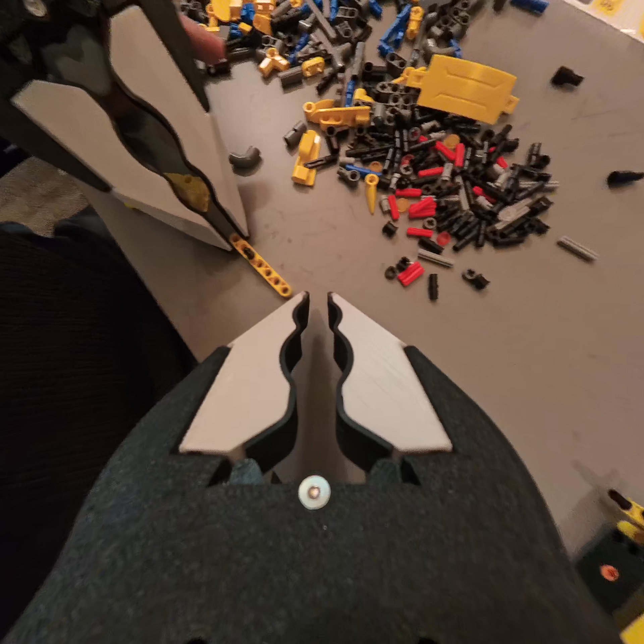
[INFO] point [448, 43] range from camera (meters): 0.184
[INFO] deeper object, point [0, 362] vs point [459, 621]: point [0, 362]
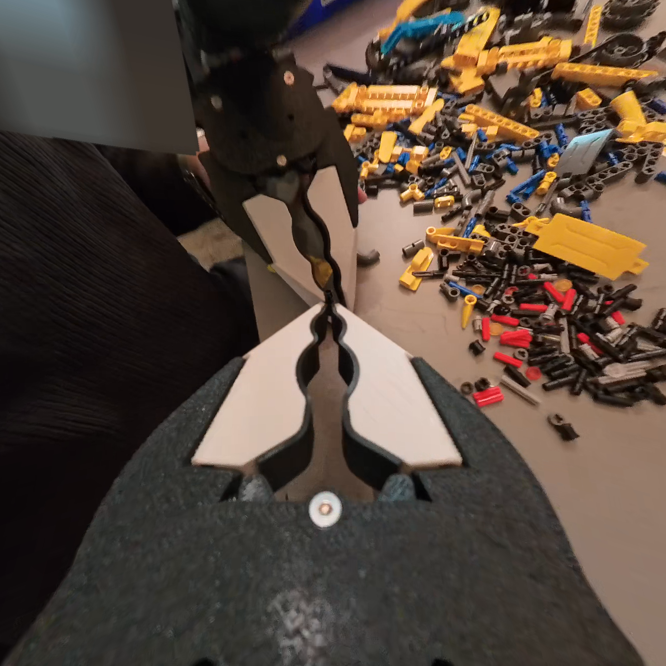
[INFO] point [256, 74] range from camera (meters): 0.159
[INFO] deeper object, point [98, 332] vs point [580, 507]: point [98, 332]
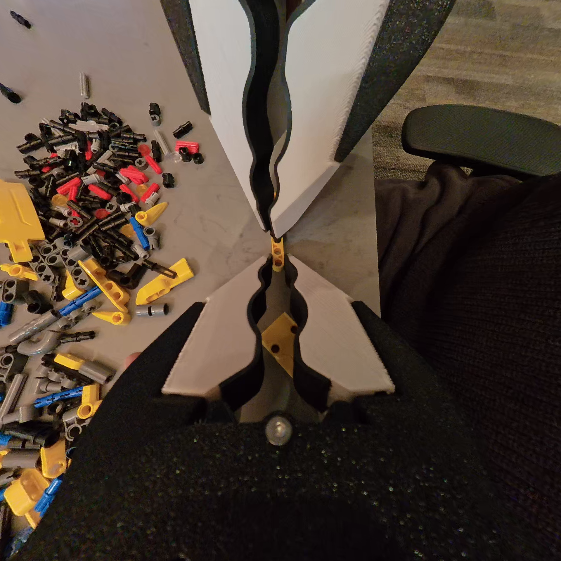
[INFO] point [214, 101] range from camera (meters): 0.097
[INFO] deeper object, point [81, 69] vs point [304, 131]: point [81, 69]
